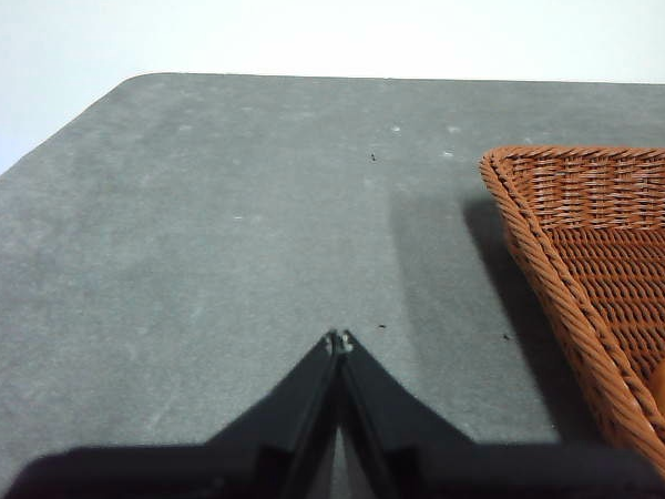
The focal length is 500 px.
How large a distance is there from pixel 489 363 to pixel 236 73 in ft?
1.952

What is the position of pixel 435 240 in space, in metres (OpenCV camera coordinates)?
(0.078, -0.007, 0.384)

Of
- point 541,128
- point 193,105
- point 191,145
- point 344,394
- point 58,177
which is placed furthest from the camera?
point 193,105

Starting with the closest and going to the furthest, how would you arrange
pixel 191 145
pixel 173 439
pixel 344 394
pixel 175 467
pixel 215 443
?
pixel 175 467, pixel 215 443, pixel 344 394, pixel 173 439, pixel 191 145

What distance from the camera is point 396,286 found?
0.337 metres

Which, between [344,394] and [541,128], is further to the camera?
[541,128]

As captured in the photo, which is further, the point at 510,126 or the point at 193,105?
the point at 193,105

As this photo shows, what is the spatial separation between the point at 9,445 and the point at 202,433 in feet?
0.288

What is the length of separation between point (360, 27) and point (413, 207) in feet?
1.264

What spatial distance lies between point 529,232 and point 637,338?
3.50 inches

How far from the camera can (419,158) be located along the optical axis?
50.8cm

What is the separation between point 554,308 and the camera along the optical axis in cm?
23.5

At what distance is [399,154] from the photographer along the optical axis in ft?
1.680

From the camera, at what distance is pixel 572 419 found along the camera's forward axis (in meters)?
0.251

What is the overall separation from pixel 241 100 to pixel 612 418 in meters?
0.572

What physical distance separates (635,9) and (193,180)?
64.2cm

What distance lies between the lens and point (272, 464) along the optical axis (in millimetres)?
62

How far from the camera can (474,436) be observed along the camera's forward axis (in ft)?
0.799

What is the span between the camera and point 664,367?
0.211 m

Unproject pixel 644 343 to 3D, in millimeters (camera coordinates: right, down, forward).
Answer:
(175, 52, 282)

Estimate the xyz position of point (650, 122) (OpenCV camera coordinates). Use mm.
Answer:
(379, -152, 598)

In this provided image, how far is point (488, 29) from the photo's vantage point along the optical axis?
0.697m

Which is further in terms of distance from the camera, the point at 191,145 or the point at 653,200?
the point at 191,145
